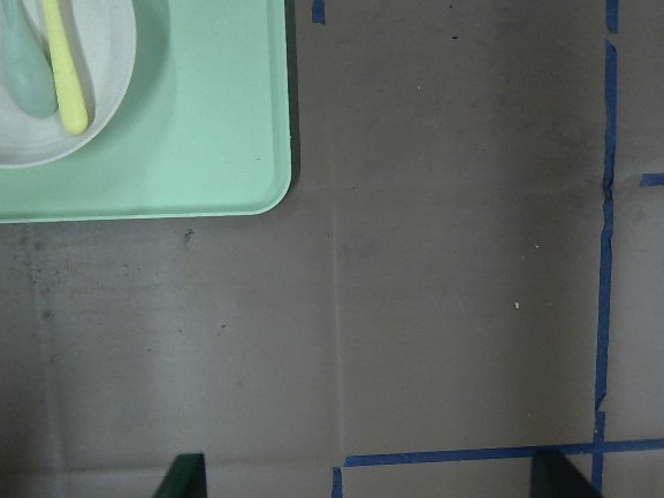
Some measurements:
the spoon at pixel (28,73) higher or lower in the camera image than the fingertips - higher
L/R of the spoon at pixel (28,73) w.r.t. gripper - left
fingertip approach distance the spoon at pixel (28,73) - 27.8 centimetres
